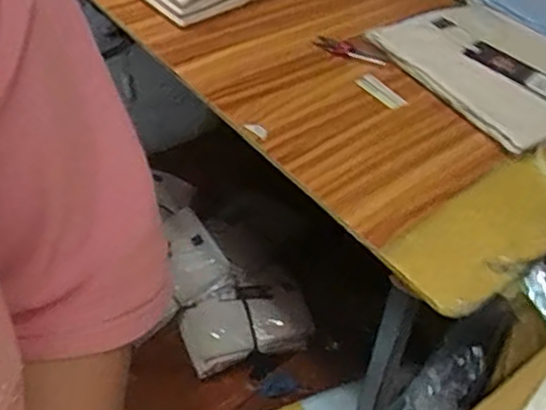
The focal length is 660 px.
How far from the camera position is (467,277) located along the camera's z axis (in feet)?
1.843

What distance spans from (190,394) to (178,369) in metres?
0.061

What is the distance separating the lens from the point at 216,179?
1771mm

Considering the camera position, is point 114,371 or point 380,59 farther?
point 380,59

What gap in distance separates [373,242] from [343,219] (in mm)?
39

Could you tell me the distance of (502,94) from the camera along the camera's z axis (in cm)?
73.2

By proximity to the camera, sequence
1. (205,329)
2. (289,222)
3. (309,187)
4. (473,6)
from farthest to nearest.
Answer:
(289,222)
(205,329)
(473,6)
(309,187)

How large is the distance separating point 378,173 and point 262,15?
343 millimetres

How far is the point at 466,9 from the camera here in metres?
0.882

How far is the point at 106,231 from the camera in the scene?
0.312m

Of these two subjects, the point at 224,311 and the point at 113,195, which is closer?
the point at 113,195

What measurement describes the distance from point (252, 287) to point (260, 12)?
78.1cm

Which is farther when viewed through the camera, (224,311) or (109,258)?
(224,311)

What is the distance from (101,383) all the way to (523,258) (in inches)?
15.66

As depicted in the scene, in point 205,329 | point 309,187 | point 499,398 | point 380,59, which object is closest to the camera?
point 499,398

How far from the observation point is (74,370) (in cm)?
32.2

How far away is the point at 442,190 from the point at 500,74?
0.683 ft

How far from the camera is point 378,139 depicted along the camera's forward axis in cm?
68.8

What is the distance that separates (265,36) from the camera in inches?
33.10

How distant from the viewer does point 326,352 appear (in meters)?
1.547

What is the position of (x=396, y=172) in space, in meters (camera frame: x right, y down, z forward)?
(0.124, -0.032, 0.653)

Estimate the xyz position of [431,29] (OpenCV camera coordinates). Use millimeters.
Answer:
(202, -223, 822)

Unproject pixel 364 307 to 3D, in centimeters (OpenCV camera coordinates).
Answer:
(22.1, 24.6, 157.4)
